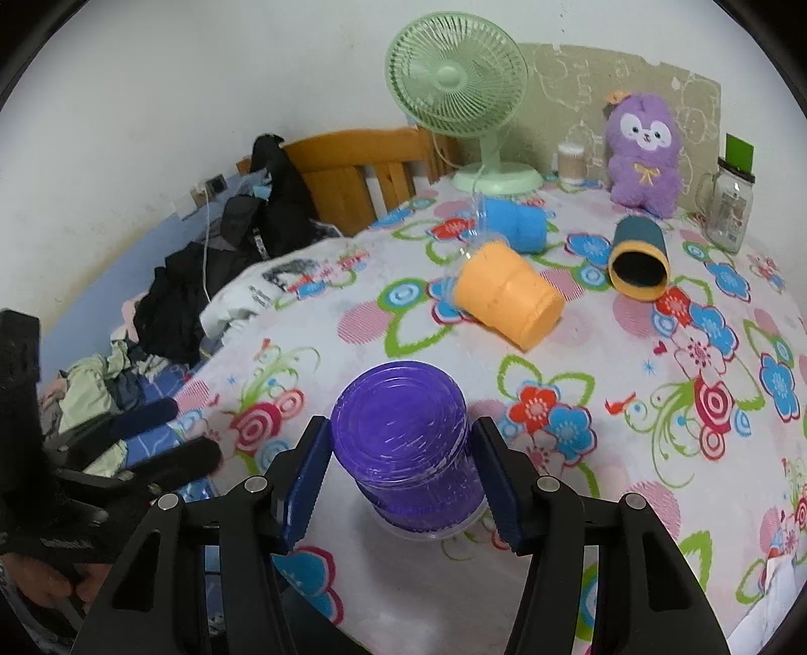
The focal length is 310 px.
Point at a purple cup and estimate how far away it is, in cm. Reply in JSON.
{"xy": [403, 448], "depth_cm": 10.7}
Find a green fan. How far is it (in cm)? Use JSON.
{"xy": [464, 101], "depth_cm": 33.6}
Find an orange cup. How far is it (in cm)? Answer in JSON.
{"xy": [510, 302], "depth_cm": 21.1}
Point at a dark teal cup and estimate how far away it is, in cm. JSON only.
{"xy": [638, 262], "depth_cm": 25.3}
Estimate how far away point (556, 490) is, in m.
0.070
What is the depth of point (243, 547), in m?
0.050
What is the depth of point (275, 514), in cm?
6.7
